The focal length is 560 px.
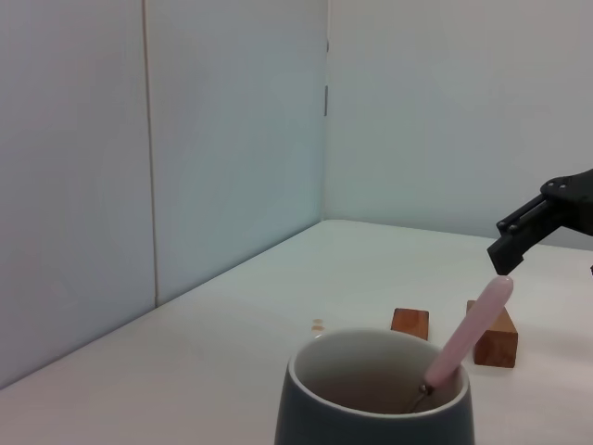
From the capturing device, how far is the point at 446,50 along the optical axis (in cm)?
77.2

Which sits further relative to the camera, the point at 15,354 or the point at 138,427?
the point at 15,354

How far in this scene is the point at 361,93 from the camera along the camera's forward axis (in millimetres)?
834

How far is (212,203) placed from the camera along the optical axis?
0.61m

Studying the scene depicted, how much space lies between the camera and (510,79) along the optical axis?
745 millimetres

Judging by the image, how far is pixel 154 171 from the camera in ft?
1.71

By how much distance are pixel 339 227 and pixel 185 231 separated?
0.32 metres

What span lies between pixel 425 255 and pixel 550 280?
0.14m

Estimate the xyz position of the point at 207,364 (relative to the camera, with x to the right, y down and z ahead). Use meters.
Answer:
(-0.064, 0.108, 0.437)

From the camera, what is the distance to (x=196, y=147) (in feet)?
1.89

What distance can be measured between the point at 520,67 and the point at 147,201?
51.4 cm

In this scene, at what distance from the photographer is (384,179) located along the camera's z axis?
2.777 ft

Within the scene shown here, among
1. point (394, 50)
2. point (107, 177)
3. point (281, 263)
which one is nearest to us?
point (107, 177)

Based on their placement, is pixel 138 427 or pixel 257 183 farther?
pixel 257 183

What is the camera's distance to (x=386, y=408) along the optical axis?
27.8cm

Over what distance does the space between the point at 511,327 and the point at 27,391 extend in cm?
35.6

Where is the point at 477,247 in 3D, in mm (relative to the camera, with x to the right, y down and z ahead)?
(244, 30, 739)

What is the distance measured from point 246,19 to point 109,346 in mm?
384

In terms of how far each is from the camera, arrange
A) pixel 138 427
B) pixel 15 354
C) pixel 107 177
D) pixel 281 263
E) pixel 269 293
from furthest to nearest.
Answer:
pixel 281 263 > pixel 269 293 > pixel 107 177 > pixel 15 354 > pixel 138 427

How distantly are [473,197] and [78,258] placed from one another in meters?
0.55

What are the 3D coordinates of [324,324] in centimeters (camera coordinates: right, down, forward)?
(3.1, 8.9, 50.8)

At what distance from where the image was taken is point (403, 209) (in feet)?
2.77

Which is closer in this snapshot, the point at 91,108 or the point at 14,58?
the point at 14,58
